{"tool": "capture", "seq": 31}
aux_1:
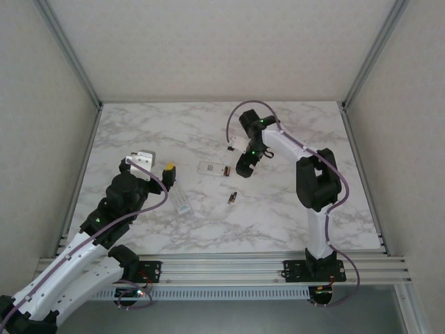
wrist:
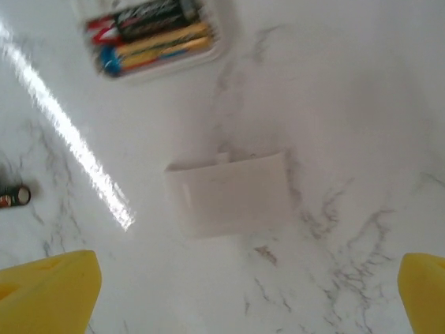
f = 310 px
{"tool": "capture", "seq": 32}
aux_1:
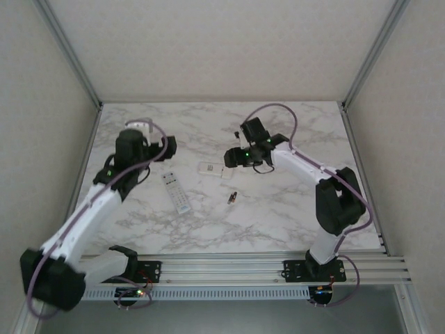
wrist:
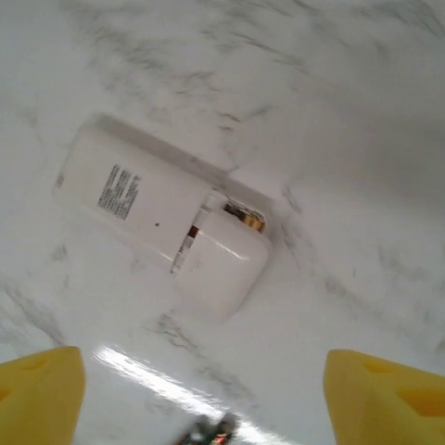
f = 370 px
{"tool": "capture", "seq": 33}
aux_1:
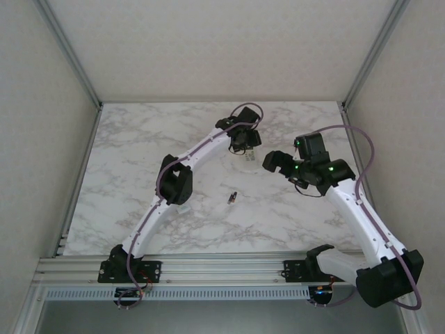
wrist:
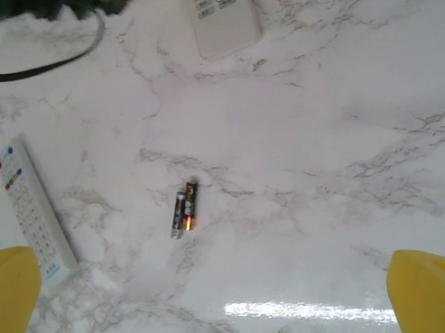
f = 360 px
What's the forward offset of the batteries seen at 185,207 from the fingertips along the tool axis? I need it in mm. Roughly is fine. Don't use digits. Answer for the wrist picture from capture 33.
one hundred ninety millimetres
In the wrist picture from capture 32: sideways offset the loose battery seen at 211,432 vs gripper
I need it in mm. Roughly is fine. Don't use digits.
right by four millimetres
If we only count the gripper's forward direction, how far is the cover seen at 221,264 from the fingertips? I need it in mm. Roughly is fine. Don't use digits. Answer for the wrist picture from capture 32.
ninety millimetres
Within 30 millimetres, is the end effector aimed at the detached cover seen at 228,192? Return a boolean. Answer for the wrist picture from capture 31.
true
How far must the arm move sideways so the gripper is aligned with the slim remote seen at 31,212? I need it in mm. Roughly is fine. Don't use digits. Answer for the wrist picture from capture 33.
left by two hundred twelve millimetres
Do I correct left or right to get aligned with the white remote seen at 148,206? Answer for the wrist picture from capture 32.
left
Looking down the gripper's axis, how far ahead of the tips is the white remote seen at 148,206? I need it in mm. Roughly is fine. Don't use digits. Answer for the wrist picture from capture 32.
one hundred fifteen millimetres
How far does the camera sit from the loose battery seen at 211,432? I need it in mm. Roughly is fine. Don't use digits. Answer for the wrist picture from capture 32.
two hundred one millimetres
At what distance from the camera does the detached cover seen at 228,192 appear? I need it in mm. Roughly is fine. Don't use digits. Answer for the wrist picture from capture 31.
one hundred forty-eight millimetres
